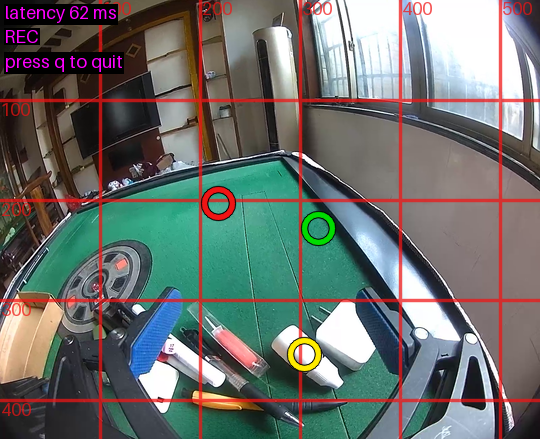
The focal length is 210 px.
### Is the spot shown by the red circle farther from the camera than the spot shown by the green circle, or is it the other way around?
the spot shown by the red circle

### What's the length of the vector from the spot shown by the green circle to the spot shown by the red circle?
20.3 cm

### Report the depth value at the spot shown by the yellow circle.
12.7 cm

